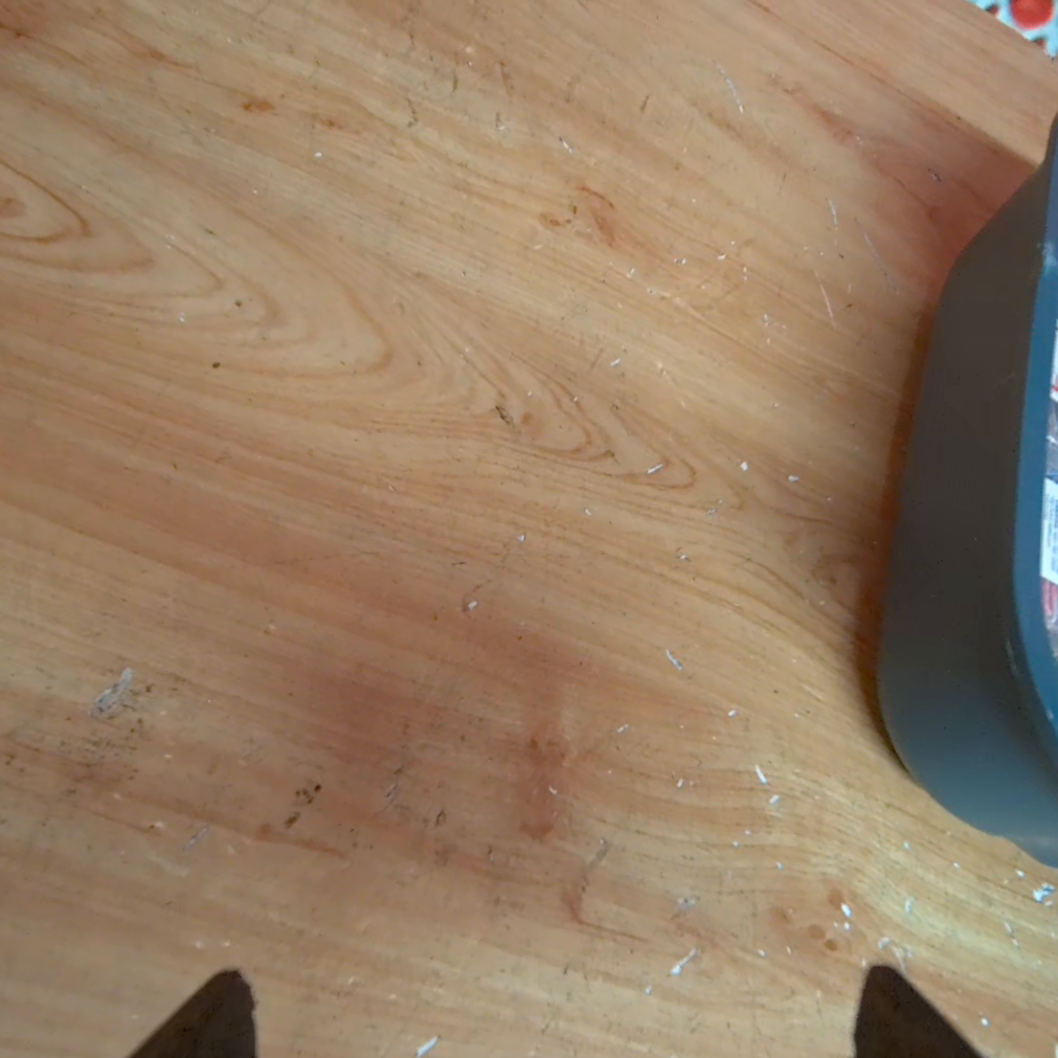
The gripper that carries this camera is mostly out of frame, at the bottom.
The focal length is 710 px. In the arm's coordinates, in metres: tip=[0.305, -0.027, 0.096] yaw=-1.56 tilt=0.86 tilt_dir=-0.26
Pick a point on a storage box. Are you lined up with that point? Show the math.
Storage box: pixel (973, 608)
Going straight down, the gripper lands at: (455, 953)
Offset right in the image ≈ 0.113 m
Offset up in the image ≈ 0.073 m
Image right, in the arm's axes = (cos(yaw), sin(yaw)) = (cos(-1.56), sin(-1.56)) = (0.011, -1.000)
Image up, in the arm's axes = (-sin(yaw), cos(yaw)) = (1.000, 0.011)
Move = offset right × image right + offset up × image up = 0.113 × (0.011, -1.000) + 0.073 × (1.000, 0.011) = (0.074, -0.112) m
Goal = tip + move = (0.305, -0.027) + (0.074, -0.112) = (0.379, -0.139) m
Length of the move = √(0.074² + (-0.112)²) = 0.134 m
Lined up (within 0.02 m)? 0.134 ≥ 0.02, so no
